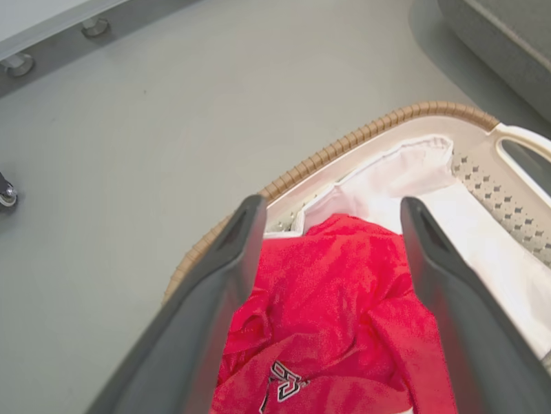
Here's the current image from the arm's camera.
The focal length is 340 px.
the depth at point [116, 143], in cm? Use a full sentence.
Relative to the camera, point [116, 143] sits at a depth of 44.1 centimeters.
Between point [78, 28] and point [37, 308], which is at greater depth? Use a full sentence.
Checking point [78, 28] against point [37, 308], the farther from the camera turns out to be point [78, 28].
Looking at this photo, what's the depth of point [484, 31], in cm? Use a full sentence.
Looking through the camera, point [484, 31] is about 34.4 centimeters away.
For point [94, 157] and point [466, 218], whose distance to the camera is larger? Use a full sentence.
Of point [94, 157] and point [466, 218], the more remote from the camera is point [94, 157].
What's the distance from my viewpoint to point [466, 109], in cm? Use a full sentence.
From the viewpoint of this photo, point [466, 109] is 24.5 centimeters away.
How far do you reckon point [466, 218] is from point [94, 157], in cm? Use a full sentence.
The 3D distance between point [466, 218] and point [94, 157] comes to 43.1 centimeters.
